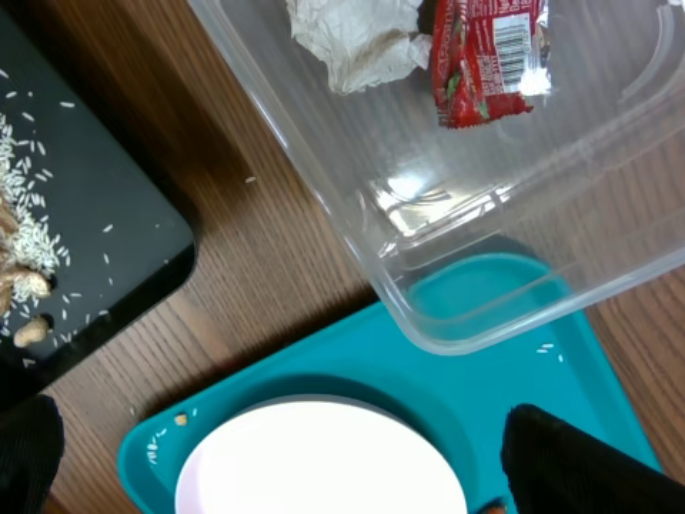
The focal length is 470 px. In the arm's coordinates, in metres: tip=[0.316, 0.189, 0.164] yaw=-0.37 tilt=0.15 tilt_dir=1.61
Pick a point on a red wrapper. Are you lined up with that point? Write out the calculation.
Red wrapper: at (490, 50)
Going straight down, the gripper lands at: (301, 222)
Error right in the picture ≈ 0.081 m
Error up in the picture ≈ 0.086 m
Picture right, in the arm's axes = (cos(yaw), sin(yaw)) = (cos(-0.37), sin(-0.37)) = (0.932, -0.362)
Picture up, in the arm's axes = (-sin(yaw), cos(yaw)) = (0.362, 0.932)
Move = error right × picture right + error up × picture up = 0.081 × (0.932, -0.362) + 0.086 × (0.362, 0.932) = (0.107, 0.051) m
Target = tip + move = (0.316, 0.189) + (0.107, 0.051) = (0.423, 0.240) m
Length of the move = √(0.107² + 0.051²) = 0.119 m
Lined up (within 0.02 m)? 0.119 ≥ 0.02, so no
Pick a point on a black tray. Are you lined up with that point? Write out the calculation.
Black tray: at (100, 192)
Going straight down, the gripper lands at: (301, 222)
Error right in the picture ≈ -0.112 m
Error up in the picture ≈ 0.015 m
Picture right, in the arm's axes = (cos(yaw), sin(yaw)) = (cos(-0.37), sin(-0.37)) = (0.932, -0.362)
Picture up, in the arm's axes = (-sin(yaw), cos(yaw)) = (0.362, 0.932)
Move = error right × picture right + error up × picture up = -0.112 × (0.932, -0.362) + 0.015 × (0.362, 0.932) = (-0.099, 0.055) m
Target = tip + move = (0.316, 0.189) + (-0.099, 0.055) = (0.217, 0.244) m
Length of the move = √((-0.099)² + 0.055²) = 0.113 m
Lined up (within 0.02 m)? 0.113 ≥ 0.02, so no
